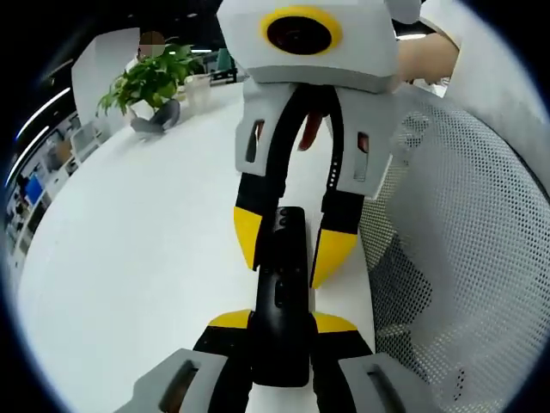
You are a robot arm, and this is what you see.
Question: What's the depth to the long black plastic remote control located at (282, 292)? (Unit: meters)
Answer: About 0.120 m.

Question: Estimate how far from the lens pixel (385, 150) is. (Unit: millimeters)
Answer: Around 75 mm.

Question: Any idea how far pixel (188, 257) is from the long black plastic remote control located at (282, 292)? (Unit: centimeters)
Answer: roughly 9.9 cm

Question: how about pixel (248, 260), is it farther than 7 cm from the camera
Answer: yes

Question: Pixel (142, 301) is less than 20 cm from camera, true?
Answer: yes

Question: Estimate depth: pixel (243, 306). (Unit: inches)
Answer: 5.1 in or so.

